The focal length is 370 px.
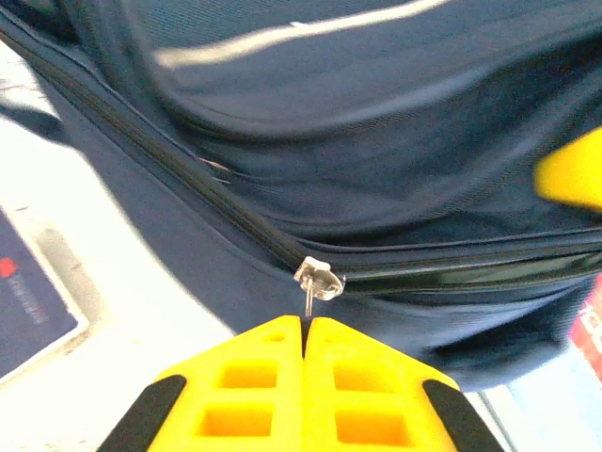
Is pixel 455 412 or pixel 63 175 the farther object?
pixel 63 175

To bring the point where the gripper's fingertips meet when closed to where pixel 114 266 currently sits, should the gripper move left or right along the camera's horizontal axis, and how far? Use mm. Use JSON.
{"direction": "left", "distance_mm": 96}

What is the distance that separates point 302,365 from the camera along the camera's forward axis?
2.68 inches

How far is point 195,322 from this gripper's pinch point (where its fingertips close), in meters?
0.115

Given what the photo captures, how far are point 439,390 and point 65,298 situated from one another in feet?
0.517

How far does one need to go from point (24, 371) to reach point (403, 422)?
0.568ft

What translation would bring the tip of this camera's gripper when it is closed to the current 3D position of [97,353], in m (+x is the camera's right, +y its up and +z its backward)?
(-0.096, -0.031, -0.076)

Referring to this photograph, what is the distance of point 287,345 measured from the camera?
2.98 inches

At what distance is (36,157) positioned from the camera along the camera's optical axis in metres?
0.191

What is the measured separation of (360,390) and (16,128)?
21.8 centimetres

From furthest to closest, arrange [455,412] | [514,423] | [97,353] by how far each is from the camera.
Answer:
[514,423]
[97,353]
[455,412]

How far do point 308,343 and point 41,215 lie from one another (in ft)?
0.558

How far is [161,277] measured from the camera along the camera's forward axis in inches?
7.65

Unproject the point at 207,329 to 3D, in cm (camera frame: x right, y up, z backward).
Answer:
(-4.9, -5.5, -19.4)

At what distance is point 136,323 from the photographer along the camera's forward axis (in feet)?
0.597

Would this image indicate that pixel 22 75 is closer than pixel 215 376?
No

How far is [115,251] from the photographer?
0.190 m

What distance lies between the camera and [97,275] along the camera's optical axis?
0.183 metres

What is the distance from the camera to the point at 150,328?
18.4cm

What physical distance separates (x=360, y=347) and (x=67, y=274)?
0.162m

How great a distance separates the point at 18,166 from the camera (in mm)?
186

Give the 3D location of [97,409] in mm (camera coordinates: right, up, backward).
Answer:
(-91, -83, -164)

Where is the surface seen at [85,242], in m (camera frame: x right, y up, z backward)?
(-0.109, -0.009, -0.186)

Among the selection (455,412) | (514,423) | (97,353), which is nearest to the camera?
(455,412)

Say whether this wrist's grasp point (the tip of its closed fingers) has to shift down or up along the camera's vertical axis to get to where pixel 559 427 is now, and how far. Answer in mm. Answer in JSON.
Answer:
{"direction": "down", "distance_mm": 91}

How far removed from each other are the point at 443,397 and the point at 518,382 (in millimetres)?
205

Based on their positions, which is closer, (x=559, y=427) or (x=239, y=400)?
(x=239, y=400)
